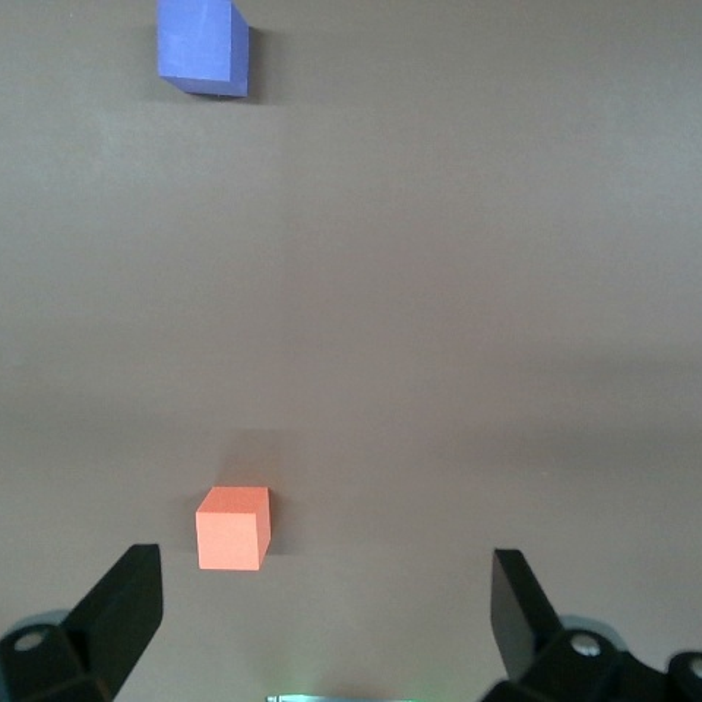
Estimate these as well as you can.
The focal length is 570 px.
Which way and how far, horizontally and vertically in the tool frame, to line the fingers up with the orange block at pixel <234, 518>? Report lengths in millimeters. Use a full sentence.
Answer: To line the gripper up with the orange block at pixel <234, 518> in its own frame, it should move 118 millimeters to the left and 147 millimeters down.
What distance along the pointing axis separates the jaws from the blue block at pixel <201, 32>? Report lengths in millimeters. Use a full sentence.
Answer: The approach-axis offset between the TCP and the blue block at pixel <201, 32> is 323 millimeters.
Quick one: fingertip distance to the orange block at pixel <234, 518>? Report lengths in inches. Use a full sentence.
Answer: The straight-line distance between the gripper tips and the orange block at pixel <234, 518> is 16.6 inches.
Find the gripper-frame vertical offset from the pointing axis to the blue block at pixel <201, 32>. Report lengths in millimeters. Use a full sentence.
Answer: The up/down move of the end effector in its own frame that lines it up with the blue block at pixel <201, 32> is 282 millimeters up.
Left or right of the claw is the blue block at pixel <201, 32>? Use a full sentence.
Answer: From the hand's current position, the blue block at pixel <201, 32> is to the left.
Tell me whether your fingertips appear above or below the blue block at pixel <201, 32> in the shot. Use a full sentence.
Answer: In the shot, the fingertips are below the blue block at pixel <201, 32>.
